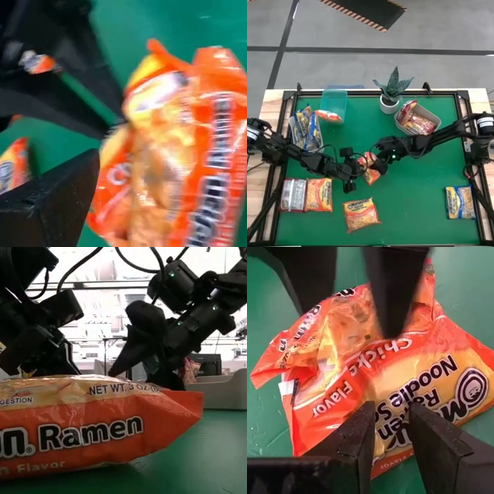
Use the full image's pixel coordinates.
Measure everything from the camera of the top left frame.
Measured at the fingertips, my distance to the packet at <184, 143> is 1.3 centimeters.
